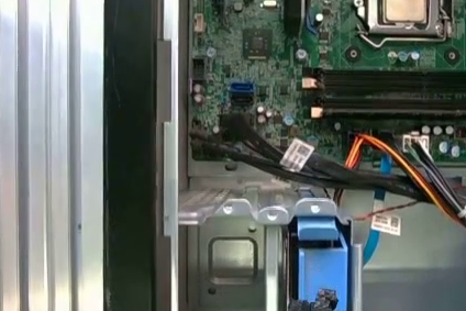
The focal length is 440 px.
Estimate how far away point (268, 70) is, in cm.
32.0
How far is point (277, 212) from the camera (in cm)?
18.1
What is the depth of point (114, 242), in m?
0.16
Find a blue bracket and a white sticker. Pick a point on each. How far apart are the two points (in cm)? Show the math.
Blue bracket: pixel (322, 264), depth ≈ 18.3 cm
White sticker: pixel (298, 154), depth ≈ 25.1 cm
Gap in the image plane ≈ 4.6 cm
Depth gap = 25.1 − 18.3 = 6.8 cm
Total distance = √(gap in the image plane² + depth gap²) = √(4.6² + 6.8²) = 8.2 cm
